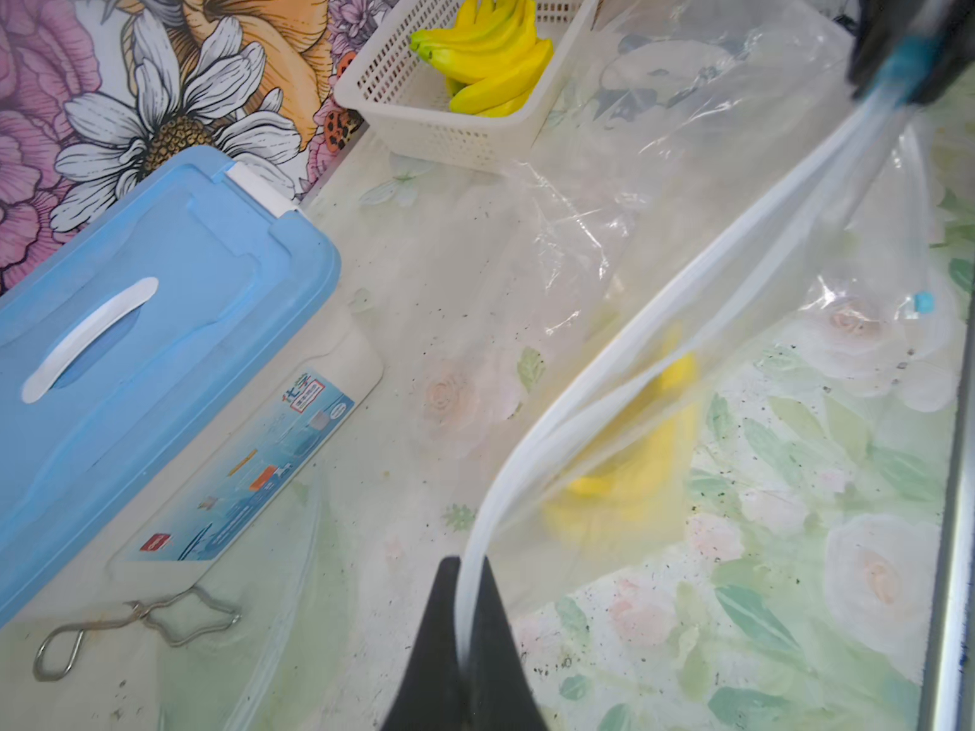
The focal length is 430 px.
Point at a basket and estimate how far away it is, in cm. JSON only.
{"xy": [389, 84], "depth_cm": 58.7}
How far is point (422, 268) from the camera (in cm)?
50.7
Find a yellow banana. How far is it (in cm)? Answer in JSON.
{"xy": [465, 65], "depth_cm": 52.3}
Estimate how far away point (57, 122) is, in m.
0.39
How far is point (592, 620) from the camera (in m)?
0.32
